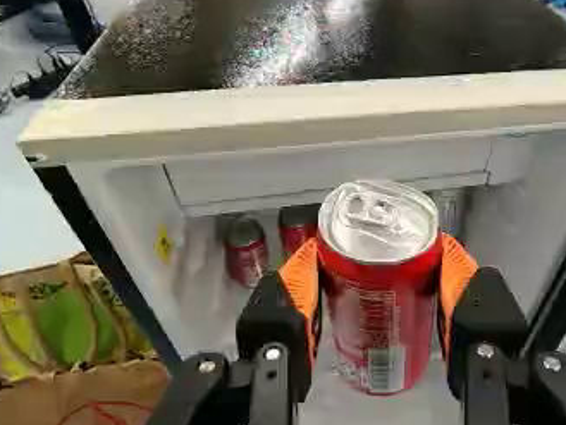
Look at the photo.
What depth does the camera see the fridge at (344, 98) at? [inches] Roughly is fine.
12 in, roughly.
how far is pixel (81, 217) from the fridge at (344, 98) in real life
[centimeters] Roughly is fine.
The distance is about 21 cm.
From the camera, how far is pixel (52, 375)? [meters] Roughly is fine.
About 0.73 m from the camera.
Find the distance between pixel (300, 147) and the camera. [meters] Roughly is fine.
Somewhere near 0.29 m.
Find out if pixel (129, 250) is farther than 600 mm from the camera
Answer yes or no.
No
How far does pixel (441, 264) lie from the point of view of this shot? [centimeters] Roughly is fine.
I'd estimate 16 cm.
